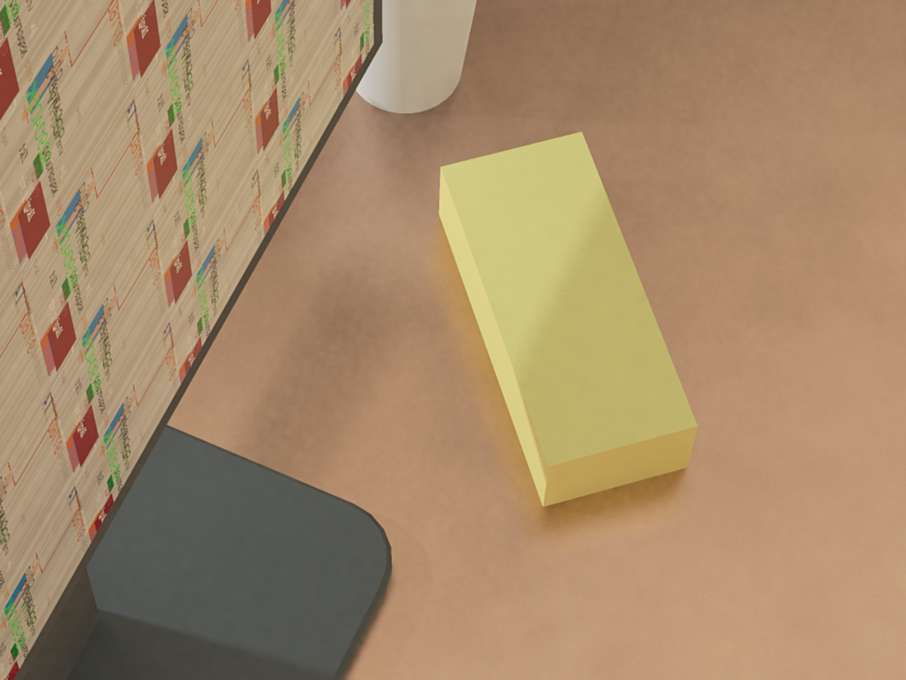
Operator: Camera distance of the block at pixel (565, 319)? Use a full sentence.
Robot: The scene depth at the block at pixel (565, 319) is 96.6 cm.
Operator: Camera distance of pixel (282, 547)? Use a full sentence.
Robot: The scene depth at pixel (282, 547) is 94.6 cm.
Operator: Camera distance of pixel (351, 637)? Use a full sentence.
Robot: The scene depth at pixel (351, 637) is 92.9 cm.
